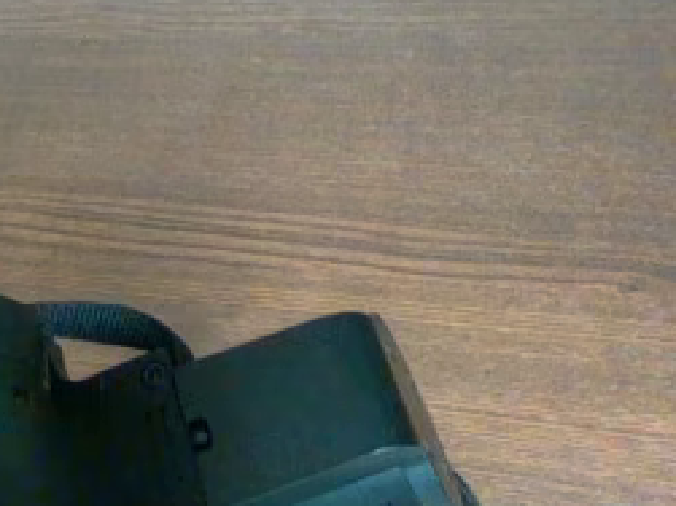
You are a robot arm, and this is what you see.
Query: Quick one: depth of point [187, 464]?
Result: Relative to the camera, point [187, 464] sits at a depth of 0.195 metres.
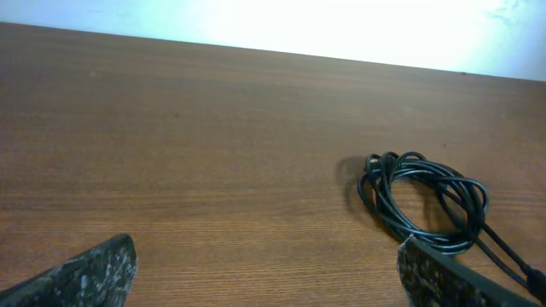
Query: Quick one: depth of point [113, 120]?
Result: Relative to the camera, point [113, 120] sits at a depth of 0.353 metres.
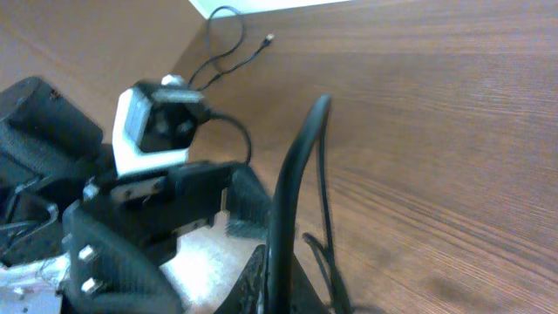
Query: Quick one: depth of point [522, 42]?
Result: Relative to the camera, point [522, 42] sits at a depth of 0.384 metres.
